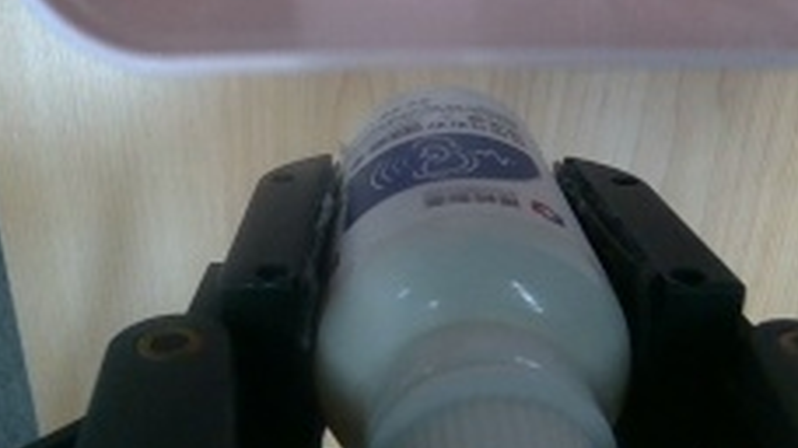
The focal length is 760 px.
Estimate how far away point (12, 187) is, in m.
0.261
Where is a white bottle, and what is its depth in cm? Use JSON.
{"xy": [470, 358], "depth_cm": 6.5}
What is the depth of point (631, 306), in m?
0.078
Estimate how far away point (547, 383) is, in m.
0.064
